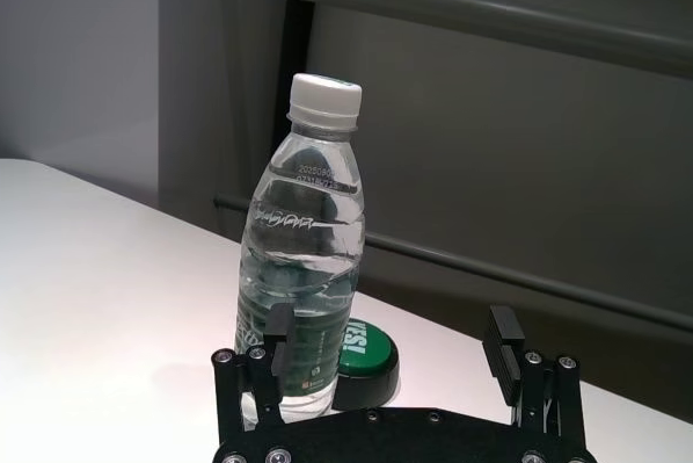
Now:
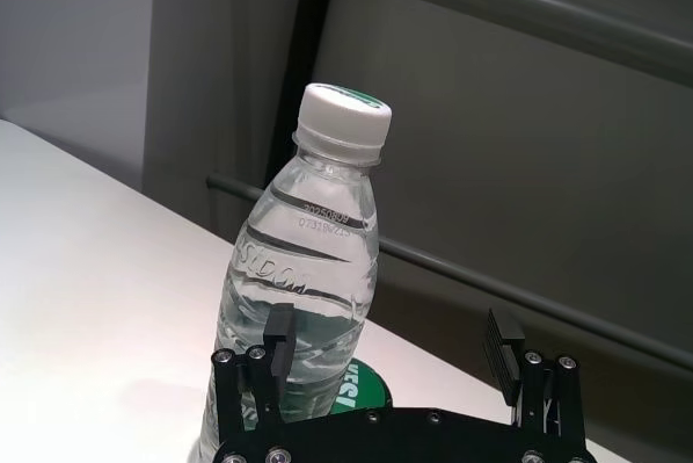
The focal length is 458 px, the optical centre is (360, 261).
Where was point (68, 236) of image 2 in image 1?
[101, 250]
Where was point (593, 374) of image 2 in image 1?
[597, 350]
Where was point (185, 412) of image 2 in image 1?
hidden
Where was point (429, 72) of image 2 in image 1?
[409, 81]
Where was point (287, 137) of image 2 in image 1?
hidden
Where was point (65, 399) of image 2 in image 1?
[118, 373]
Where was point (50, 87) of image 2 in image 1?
[71, 127]
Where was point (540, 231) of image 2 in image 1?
[529, 217]
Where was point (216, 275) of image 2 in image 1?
[233, 273]
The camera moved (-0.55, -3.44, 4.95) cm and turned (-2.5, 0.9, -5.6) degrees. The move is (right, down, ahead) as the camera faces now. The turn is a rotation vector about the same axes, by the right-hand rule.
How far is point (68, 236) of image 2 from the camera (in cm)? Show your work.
In image 1: (101, 250)
Lens distortion: small
Corrected for the turn = (101, 250) rotated by (2.5, -0.9, 5.6) degrees = (94, 204)
Disparity in y = 204 − 236 = -32 px
Pixels from centre = 204 − 261 = -57 px
Depth = (focal length × move down − pixels from centre × move ahead) ÷ disparity = (458 × (-3.44) − (-57) × 4.95) ÷ (-32) = (-1575.52 − (-282.15)) ÷ (-32) = -1293.37 ÷ (-32) = 40.4 cm
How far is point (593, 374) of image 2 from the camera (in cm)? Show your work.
In image 1: (597, 350)
Lens distortion: small
Corrected for the turn = (597, 350) rotated by (2.5, -0.9, 5.6) degrees = (577, 351)
Disparity in y = 351 − 374 = -23 px
Pixels from centre = 351 − 261 = 90 px
Depth = (focal length × move down − pixels from centre × move ahead) ÷ disparity = (458 × (-3.44) − 90 × 4.95) ÷ (-23) = (-1575.52 − 445.5) ÷ (-23) = -2021.02 ÷ (-23) = 87.9 cm
